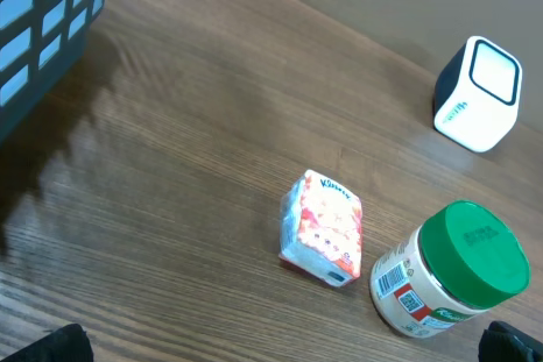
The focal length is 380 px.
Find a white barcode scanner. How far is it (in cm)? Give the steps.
Location: (479, 82)
Edges: (442, 73), (517, 116)
Apparent span = sqrt((517 - 442)^2 + (116 - 73)^2) = 86 px
True span: about 11.0 cm
Distance = focal length * true span / apparent span = 380 * 11.0 / 86 = 48.6 cm
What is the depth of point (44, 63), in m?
0.216
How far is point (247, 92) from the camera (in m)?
0.361
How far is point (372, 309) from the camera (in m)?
0.274
